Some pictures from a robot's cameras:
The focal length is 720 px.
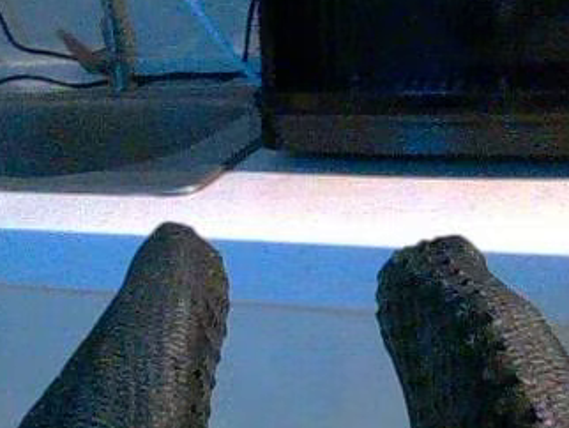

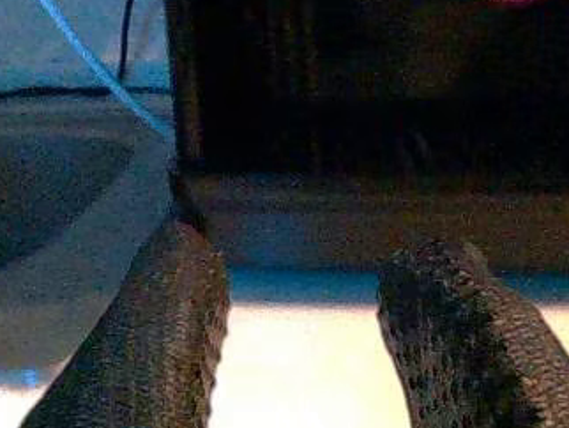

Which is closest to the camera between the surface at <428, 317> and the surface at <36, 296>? The surface at <428, 317>.
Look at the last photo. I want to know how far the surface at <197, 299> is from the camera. About 8.1 cm.
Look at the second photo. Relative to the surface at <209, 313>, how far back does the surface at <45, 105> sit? About 52.4 cm.
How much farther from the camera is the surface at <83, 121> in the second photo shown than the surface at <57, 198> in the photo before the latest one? 15.1 cm.
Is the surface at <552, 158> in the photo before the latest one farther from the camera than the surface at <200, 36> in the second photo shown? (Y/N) Y.
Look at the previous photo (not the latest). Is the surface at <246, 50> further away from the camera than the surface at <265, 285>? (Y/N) Y.
